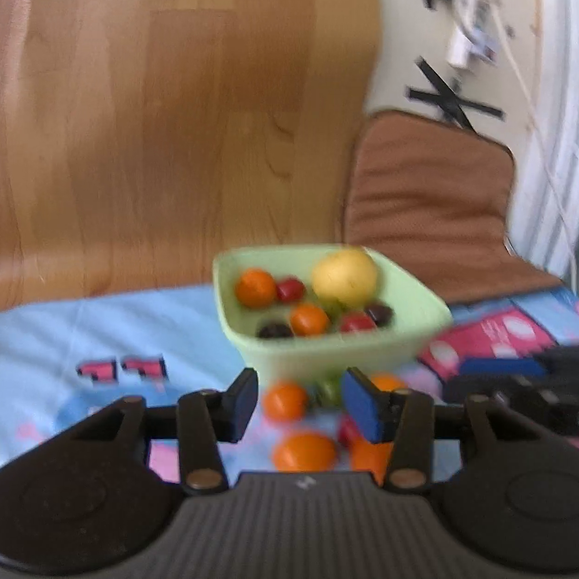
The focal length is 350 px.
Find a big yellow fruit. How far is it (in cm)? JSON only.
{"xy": [344, 277], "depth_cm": 31.1}
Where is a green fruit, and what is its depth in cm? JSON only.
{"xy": [328, 391], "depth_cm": 21.6}
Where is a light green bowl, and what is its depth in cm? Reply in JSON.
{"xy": [334, 348], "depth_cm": 21.1}
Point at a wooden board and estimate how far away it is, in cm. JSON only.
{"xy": [136, 131], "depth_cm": 30.7}
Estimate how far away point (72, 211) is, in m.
0.324
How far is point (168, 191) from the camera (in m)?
0.363
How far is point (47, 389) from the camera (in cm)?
20.3
